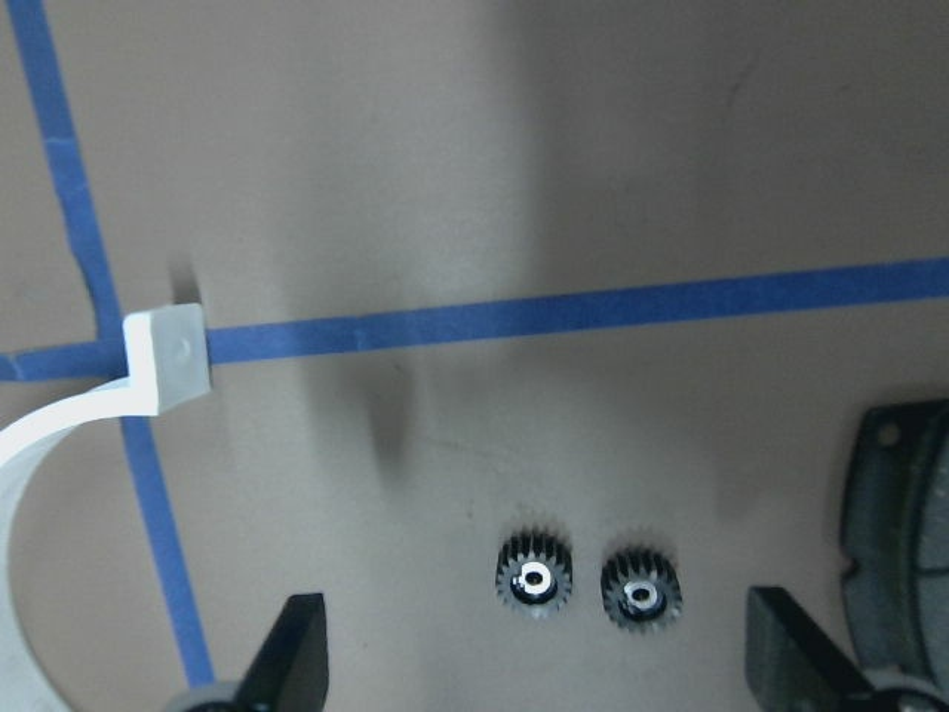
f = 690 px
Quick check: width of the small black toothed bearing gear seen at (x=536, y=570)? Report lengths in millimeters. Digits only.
23
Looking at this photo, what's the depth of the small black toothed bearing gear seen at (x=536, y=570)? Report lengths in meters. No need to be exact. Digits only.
0.21
